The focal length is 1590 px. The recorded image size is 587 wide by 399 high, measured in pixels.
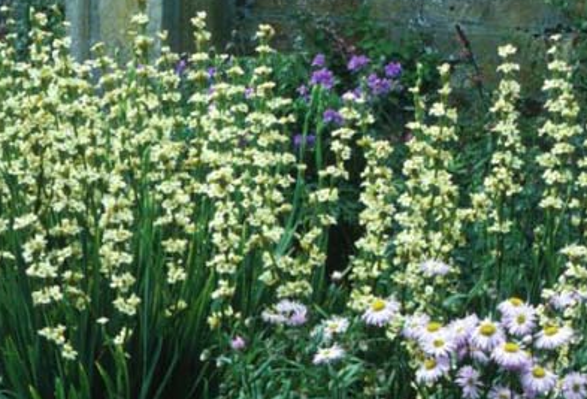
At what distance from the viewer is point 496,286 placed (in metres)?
4.57

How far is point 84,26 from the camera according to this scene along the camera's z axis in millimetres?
8446

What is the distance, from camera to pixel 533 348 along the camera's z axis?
3.94m

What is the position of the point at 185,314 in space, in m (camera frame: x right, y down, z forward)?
(-0.32, 0.34, 4.73)

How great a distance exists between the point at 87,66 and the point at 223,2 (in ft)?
10.4

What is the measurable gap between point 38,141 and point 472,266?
147cm

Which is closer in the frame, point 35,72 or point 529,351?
point 529,351

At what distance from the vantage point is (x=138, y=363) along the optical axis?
4627 mm

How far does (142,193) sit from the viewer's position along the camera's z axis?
511 centimetres

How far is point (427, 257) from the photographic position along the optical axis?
4.53m

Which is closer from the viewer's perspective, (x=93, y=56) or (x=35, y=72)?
(x=35, y=72)

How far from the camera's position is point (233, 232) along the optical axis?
4872 mm

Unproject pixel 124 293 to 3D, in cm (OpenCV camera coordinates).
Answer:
(-49, 27, 462)

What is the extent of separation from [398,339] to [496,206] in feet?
2.19

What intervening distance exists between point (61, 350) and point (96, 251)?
1.03 ft

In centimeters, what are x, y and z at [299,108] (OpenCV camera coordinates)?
(3, -39, 677)

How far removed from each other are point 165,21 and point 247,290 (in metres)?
3.32

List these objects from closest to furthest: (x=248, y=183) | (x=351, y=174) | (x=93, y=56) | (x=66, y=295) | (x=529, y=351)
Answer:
(x=529, y=351)
(x=66, y=295)
(x=248, y=183)
(x=351, y=174)
(x=93, y=56)

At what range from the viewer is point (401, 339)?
4.22m

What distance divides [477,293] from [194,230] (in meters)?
0.98

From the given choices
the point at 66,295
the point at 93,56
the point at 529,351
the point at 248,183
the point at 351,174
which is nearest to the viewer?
the point at 529,351

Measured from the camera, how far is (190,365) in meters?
4.70

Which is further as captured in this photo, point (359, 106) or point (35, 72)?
point (359, 106)
